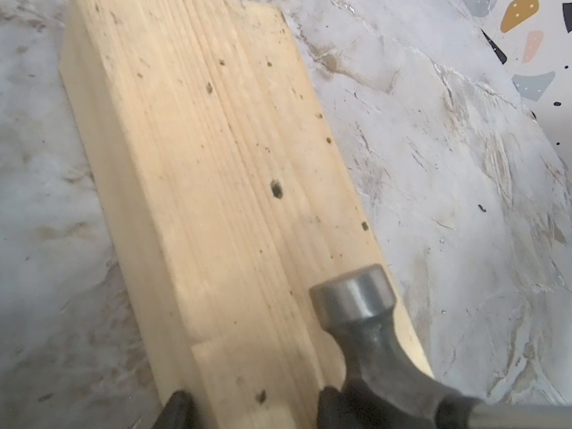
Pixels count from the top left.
Q: whats the distance to the wooden block at x=218, y=147 from the gripper fingers
Report lengths in cm. Just the number.
A: 6.8
